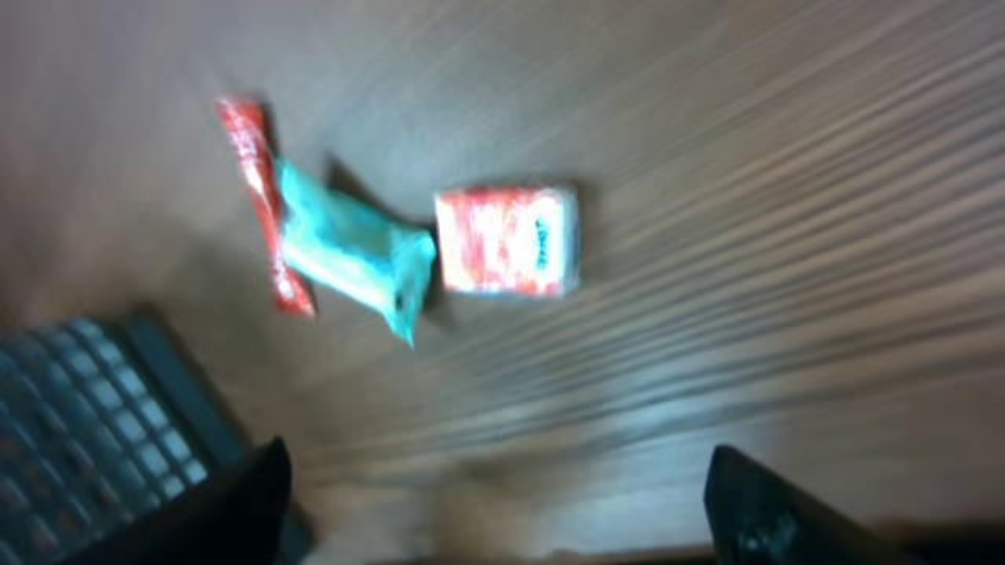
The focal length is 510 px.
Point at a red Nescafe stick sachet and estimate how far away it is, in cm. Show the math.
Pixel: (239, 110)
Edges: (236, 99), (302, 313)
Span in pixels = √((302 − 236)² + (313 − 99)²) = 224 px
True span ≈ 15.9 cm
Depth = focal length × true span ÷ span in pixels = 510 × 15.9 ÷ 224 = 36.2 cm
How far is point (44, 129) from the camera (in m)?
0.484
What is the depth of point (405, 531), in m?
0.450
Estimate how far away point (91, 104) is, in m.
0.436
